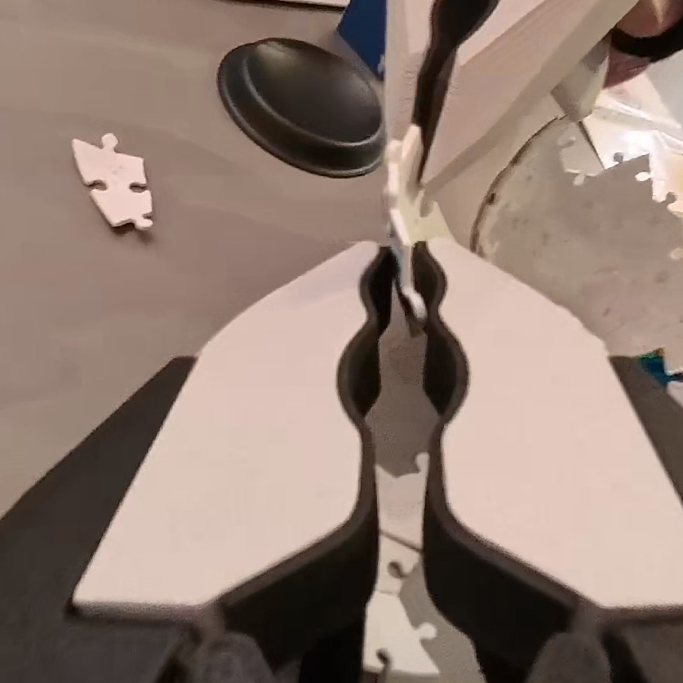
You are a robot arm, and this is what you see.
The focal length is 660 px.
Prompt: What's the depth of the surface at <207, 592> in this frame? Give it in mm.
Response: I'd estimate 67 millimeters.

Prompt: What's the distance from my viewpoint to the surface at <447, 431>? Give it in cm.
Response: Somewhere near 8.2 centimeters.

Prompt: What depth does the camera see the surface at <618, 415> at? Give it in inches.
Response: Around 3.2 inches.

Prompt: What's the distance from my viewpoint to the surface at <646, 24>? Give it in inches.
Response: The camera is 5.5 inches from the surface at <646, 24>.

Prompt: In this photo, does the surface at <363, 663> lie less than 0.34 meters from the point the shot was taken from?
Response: Yep.

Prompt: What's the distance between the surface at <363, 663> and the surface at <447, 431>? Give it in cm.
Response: Around 14.1 centimeters.

